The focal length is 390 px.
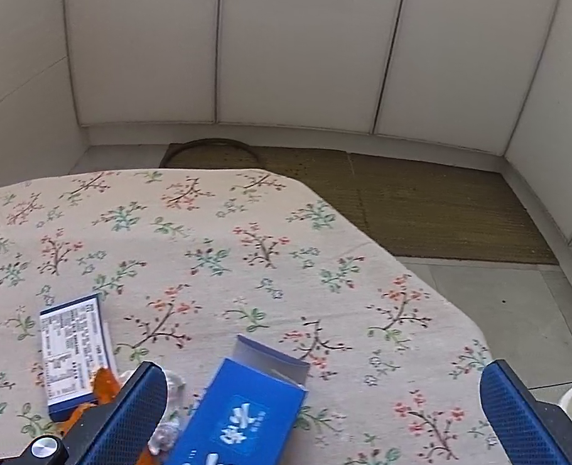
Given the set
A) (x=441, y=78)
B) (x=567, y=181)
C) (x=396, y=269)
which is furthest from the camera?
(x=441, y=78)

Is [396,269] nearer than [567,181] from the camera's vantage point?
Yes

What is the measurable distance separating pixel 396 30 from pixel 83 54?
0.75 metres

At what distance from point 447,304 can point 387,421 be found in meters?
0.14

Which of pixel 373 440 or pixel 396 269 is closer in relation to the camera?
pixel 373 440

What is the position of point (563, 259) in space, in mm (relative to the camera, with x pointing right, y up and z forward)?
(643, -52, 737)

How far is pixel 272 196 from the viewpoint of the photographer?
1.373 ft

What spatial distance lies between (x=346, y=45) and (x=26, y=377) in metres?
0.84

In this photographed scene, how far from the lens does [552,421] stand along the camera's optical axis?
0.06 m

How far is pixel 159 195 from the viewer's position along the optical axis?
0.40 m

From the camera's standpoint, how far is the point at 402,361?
277 millimetres

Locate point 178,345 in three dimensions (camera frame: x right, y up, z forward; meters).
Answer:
(-0.082, -0.083, 0.275)

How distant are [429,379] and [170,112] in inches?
34.37

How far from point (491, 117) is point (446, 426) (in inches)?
35.76

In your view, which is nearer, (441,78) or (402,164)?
(441,78)

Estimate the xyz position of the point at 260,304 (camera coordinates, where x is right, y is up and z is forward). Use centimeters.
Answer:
(-2.1, -5.7, 30.9)

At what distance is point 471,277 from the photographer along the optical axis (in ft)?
2.34

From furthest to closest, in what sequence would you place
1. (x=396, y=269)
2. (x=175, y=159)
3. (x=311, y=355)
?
(x=175, y=159)
(x=396, y=269)
(x=311, y=355)

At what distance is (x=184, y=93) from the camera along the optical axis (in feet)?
2.90

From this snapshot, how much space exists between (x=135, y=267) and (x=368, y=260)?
0.697 feet

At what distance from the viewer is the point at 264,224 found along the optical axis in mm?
382

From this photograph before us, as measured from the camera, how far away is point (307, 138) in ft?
3.25

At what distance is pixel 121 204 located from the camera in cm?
38.0
